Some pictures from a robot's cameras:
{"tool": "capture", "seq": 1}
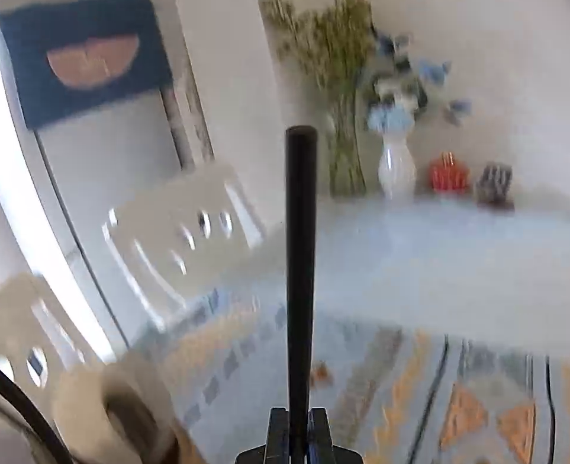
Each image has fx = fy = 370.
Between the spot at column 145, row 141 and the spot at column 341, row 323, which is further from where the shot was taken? the spot at column 145, row 141
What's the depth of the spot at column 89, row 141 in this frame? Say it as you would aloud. ninety-eight centimetres
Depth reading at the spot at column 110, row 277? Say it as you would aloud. one hundred seven centimetres
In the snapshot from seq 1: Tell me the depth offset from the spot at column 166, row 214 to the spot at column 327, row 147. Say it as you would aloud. twenty centimetres
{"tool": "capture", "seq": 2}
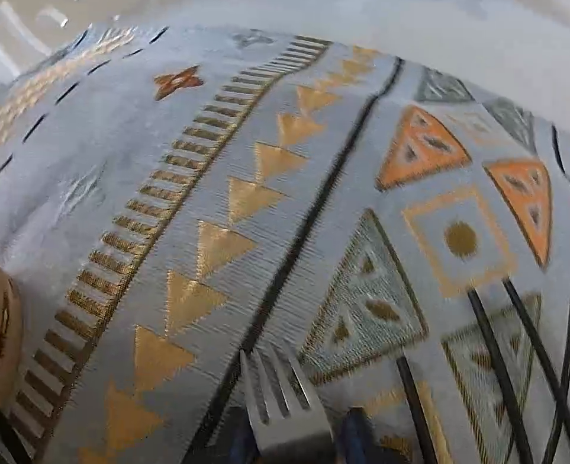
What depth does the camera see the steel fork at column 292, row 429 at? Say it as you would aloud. ten centimetres
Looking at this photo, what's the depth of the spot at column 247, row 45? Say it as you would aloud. twenty-seven centimetres
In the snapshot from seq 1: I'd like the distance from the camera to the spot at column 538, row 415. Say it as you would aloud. twenty-five centimetres
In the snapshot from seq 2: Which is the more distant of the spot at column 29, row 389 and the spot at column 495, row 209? the spot at column 495, row 209
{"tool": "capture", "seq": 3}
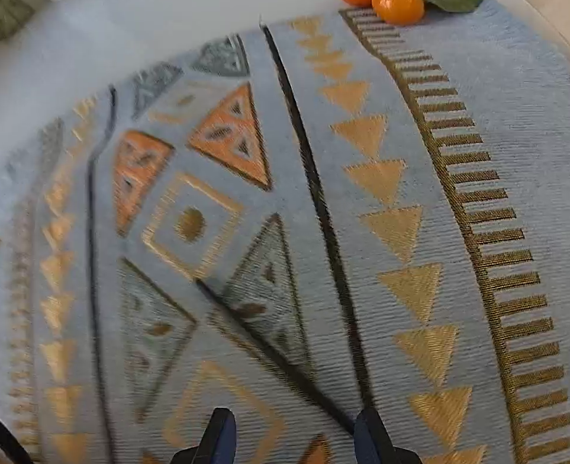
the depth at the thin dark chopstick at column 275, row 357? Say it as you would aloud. sixteen centimetres
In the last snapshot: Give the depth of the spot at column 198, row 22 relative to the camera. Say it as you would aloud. thirty centimetres
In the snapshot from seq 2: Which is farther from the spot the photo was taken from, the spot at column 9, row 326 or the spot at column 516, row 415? the spot at column 9, row 326
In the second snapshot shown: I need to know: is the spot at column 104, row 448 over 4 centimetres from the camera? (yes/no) yes
